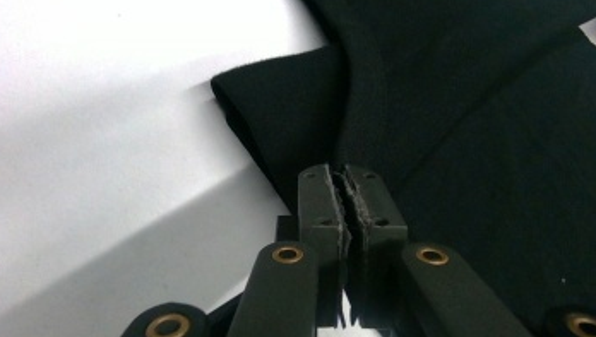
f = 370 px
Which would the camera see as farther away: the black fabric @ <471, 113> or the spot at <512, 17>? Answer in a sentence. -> Between the black fabric @ <471, 113> and the spot at <512, 17>, the greater distance from the camera belongs to the spot at <512, 17>.
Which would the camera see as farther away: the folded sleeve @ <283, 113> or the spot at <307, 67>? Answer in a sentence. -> Between the folded sleeve @ <283, 113> and the spot at <307, 67>, the greater distance from the camera belongs to the spot at <307, 67>.
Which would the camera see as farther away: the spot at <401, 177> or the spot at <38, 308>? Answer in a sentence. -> Between the spot at <401, 177> and the spot at <38, 308>, the greater distance from the camera belongs to the spot at <401, 177>.
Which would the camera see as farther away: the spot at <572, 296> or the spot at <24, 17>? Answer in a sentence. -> Between the spot at <572, 296> and the spot at <24, 17>, the greater distance from the camera belongs to the spot at <572, 296>.
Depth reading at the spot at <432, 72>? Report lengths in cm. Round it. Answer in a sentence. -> The photo places the spot at <432, 72> at a depth of 21 cm.
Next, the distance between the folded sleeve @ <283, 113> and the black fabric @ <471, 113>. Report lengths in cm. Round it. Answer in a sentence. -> distance from the folded sleeve @ <283, 113> to the black fabric @ <471, 113> is roughly 13 cm
